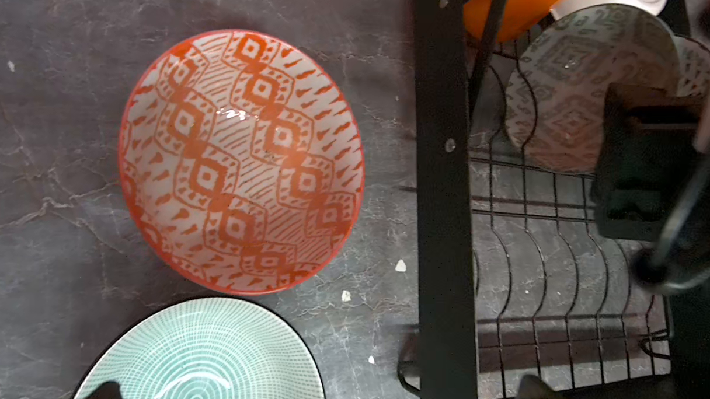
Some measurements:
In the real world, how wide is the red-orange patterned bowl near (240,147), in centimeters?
About 11.6 centimeters across.
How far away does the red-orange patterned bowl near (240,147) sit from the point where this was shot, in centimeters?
It's roughly 22.9 centimeters from the lens.
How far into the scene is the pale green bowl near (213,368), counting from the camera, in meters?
Approximately 0.216 meters.
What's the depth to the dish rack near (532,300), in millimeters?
Around 331 millimeters.
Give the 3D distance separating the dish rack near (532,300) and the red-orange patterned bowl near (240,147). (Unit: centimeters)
My estimate is 27.1 centimeters.
